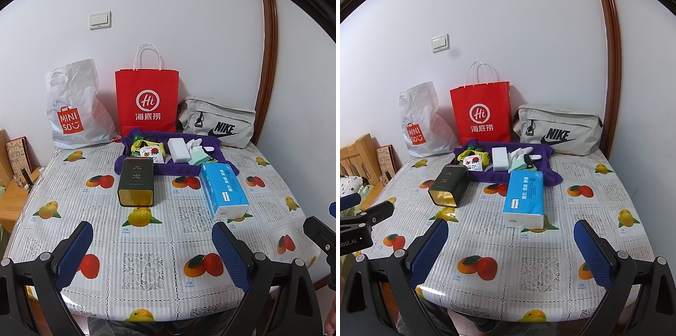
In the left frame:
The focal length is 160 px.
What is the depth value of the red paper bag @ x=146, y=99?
54.6 centimeters.
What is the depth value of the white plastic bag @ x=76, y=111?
42.8 centimeters.
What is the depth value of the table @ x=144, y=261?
26.4 centimeters.
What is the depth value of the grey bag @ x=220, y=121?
60.2 centimeters.
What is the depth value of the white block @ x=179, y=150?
50.1 centimeters.
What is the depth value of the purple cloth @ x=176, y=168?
45.6 centimeters.
